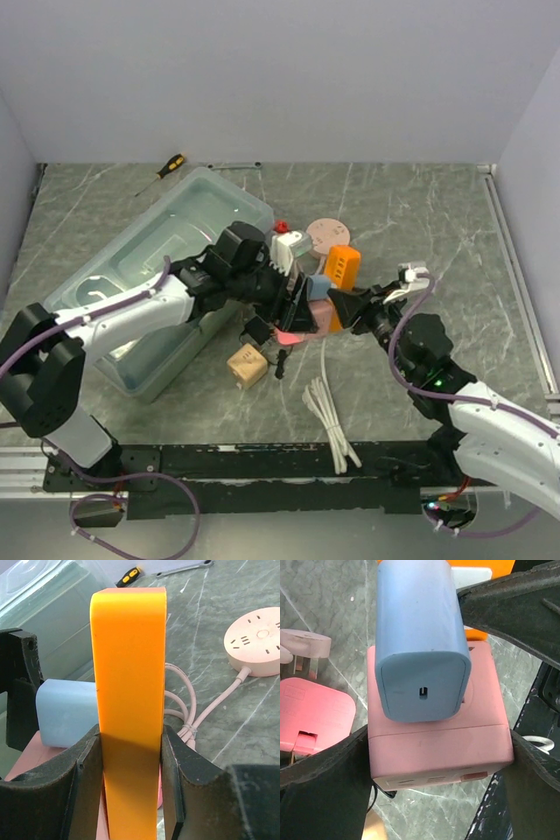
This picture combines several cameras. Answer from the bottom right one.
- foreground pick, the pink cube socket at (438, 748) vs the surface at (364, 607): pink cube socket at (438, 748)
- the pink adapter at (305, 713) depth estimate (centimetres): 22.2
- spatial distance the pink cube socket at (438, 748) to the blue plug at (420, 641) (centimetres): 4.6
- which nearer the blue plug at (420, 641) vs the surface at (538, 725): blue plug at (420, 641)
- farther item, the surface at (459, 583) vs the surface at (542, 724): surface at (542, 724)
